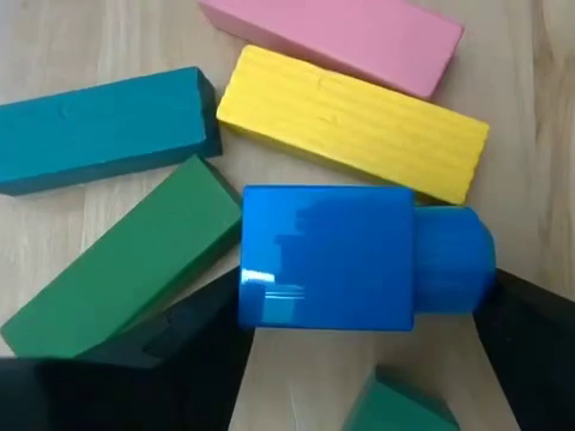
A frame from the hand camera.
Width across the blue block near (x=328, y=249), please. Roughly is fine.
0.04 m or so.
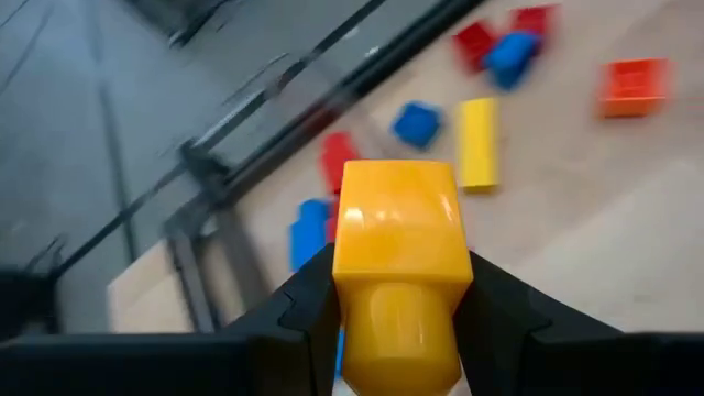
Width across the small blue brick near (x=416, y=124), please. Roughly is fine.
0.03 m or so.
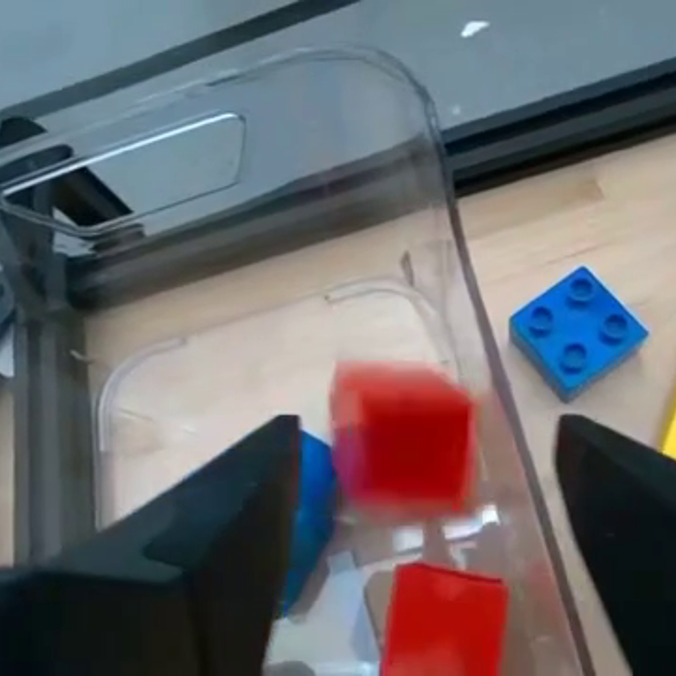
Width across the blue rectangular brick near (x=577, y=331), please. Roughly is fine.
0.03 m or so.
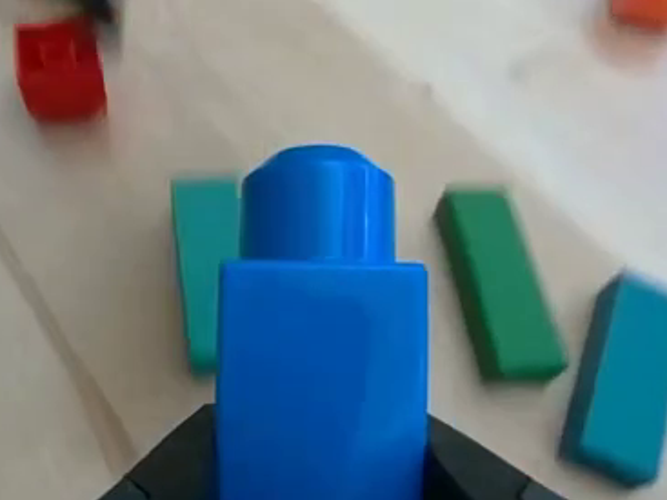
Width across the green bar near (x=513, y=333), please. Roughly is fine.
0.03 m or so.
